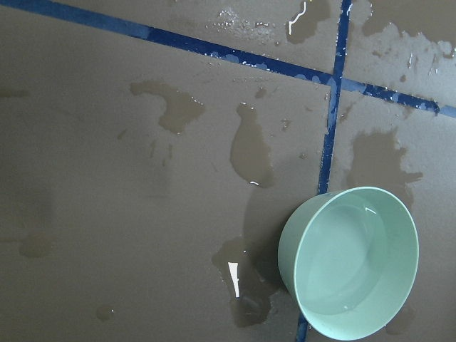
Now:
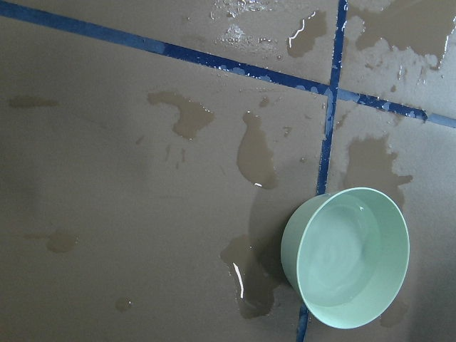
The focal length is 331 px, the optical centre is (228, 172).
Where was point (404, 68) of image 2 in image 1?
[415, 56]
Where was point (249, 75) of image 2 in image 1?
[244, 63]
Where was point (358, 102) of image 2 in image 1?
[364, 93]
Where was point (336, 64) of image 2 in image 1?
[340, 51]
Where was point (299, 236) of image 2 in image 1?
[297, 241]
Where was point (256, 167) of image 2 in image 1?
[251, 163]
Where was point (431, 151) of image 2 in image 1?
[443, 146]
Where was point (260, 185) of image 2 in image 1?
[256, 184]
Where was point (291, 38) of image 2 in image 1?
[290, 23]
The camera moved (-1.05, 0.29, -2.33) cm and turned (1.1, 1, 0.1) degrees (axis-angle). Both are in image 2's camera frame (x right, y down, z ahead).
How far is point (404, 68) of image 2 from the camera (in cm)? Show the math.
Same point in image 1: (415, 56)
Lens distortion: small
Corrected for the turn = (415, 56) rotated by (-1.1, -1, -0.1) degrees = (406, 64)
Parallax in y = 64 - 68 = -4 px, too small to triangulate
Estimated depth ≈ 34.6 cm
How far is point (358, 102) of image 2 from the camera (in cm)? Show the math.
Same point in image 1: (364, 93)
Lens distortion: small
Corrected for the turn = (364, 93) rotated by (-1.1, -1, -0.1) degrees = (357, 100)
Parallax in y = 100 - 102 = -2 px, too small to triangulate
Estimated depth ≈ 32.5 cm
